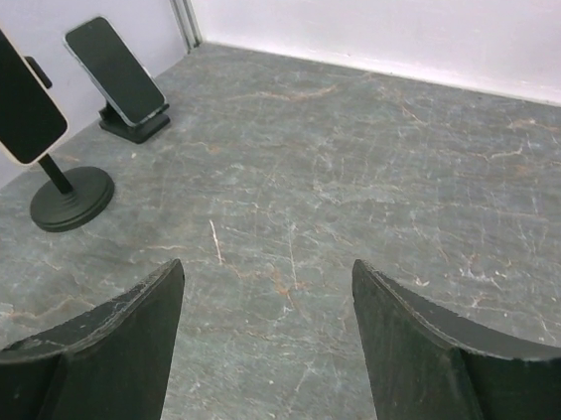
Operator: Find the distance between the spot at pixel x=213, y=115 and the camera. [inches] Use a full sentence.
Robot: The estimated depth of the spot at pixel x=213, y=115 from the camera is 24.2 inches.
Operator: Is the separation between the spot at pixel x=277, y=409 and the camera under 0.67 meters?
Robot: Yes.
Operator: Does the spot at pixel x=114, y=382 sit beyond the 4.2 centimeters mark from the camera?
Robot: Yes.
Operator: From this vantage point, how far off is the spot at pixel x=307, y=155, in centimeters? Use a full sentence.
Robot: The depth of the spot at pixel x=307, y=155 is 51.6 centimeters.
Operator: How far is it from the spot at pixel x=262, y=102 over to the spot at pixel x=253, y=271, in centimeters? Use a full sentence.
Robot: As the crow flies, the spot at pixel x=262, y=102 to the spot at pixel x=253, y=271 is 31.7 centimeters.
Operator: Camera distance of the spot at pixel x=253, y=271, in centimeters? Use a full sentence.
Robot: The depth of the spot at pixel x=253, y=271 is 40.5 centimeters.
